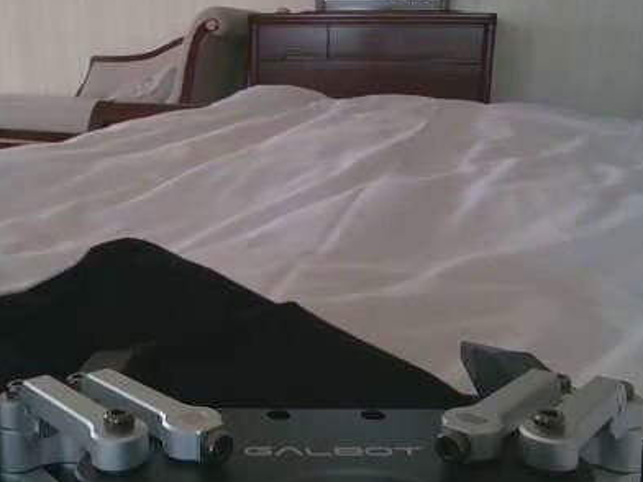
Q: the depth at the spot at pixel (x=565, y=356), in centimetres? Digits only.
A: 34
Q: Distance of the spot at pixel (x=551, y=0) from the lens, in centimetres? Digits only.
A: 319
Q: I'd like the distance from the camera to the spot at pixel (x=166, y=169). [centimetres] Digits only.
A: 73
Q: Let me know how far beyond the spot at pixel (x=243, y=18) the spot at pixel (x=30, y=9) sits along the viewing direction. [centimetres] Digits only.
A: 76
Q: How far is the spot at pixel (x=487, y=92) from where the picture was taken, in centimetres? Digits only.
A: 293
Q: How far back from the lens is the spot at pixel (x=174, y=174), in centimetres? Digits only.
A: 71
Q: Compute the norm of the vector from the spot at pixel (x=551, y=0) to the spot at pixel (x=243, y=18). [centimetres] Digits only.
A: 152
